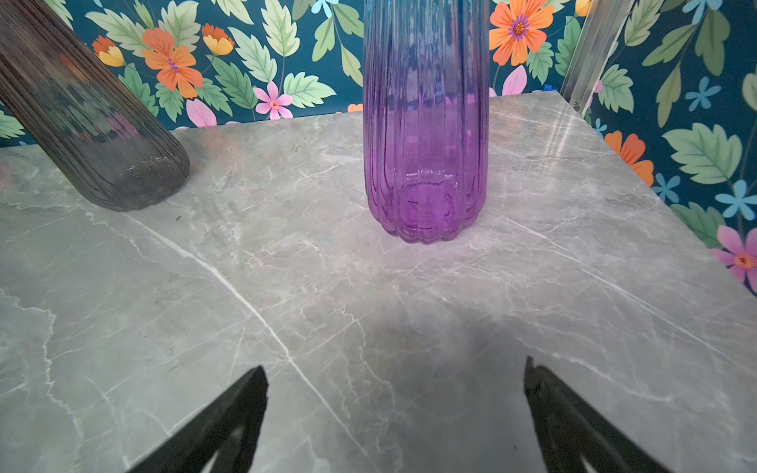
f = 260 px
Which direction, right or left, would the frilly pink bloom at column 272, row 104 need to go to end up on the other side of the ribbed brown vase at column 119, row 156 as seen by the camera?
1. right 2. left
2
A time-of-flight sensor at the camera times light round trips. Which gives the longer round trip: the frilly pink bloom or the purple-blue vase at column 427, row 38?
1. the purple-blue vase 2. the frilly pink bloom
2
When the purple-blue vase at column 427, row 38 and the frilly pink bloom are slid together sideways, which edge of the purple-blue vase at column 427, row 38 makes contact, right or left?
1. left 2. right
1
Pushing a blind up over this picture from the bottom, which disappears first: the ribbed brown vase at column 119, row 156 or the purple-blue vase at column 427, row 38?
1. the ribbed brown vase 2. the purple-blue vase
1
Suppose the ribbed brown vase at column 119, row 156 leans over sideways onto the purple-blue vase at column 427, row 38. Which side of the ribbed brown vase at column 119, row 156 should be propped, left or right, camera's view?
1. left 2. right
2
